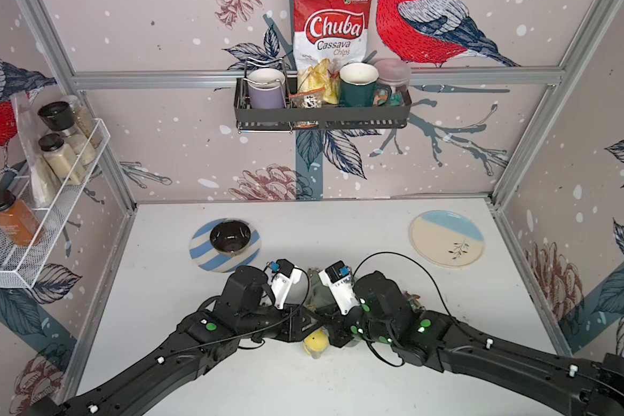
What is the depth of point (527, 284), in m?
1.06
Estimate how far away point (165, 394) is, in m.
0.52
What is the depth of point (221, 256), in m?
1.08
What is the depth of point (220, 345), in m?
0.58
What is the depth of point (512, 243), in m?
1.18
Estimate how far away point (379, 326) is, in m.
0.65
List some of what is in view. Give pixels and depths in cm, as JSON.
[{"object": "blue striped plate", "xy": [219, 245], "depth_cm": 109.1}, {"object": "dark ceramic bowl", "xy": [229, 236], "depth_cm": 109.5}, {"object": "cream and blue plate", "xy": [438, 236], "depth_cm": 113.1}]
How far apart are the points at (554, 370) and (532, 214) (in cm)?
78.7
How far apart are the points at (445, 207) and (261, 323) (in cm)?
81.5
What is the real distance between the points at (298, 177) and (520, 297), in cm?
71.3
